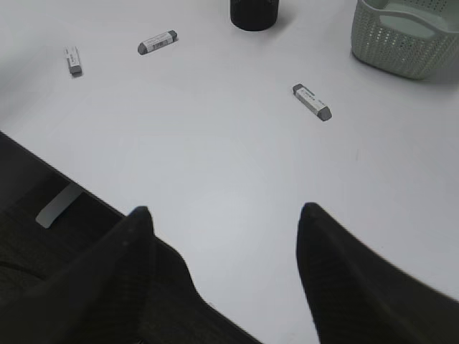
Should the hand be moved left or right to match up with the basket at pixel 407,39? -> Right, judging by the image.
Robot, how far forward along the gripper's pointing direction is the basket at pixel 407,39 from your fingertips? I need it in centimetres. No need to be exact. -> About 36 cm, forward only.
